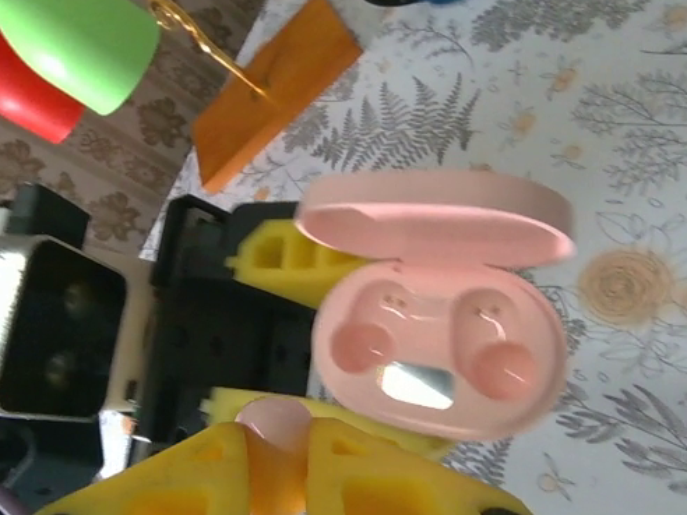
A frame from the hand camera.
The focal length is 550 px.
direction to move the case at 433,344 to reach the pink earbud, left or right: left
Pushing the pink earbud to the case at 433,344 moves it, in depth from the camera, farther
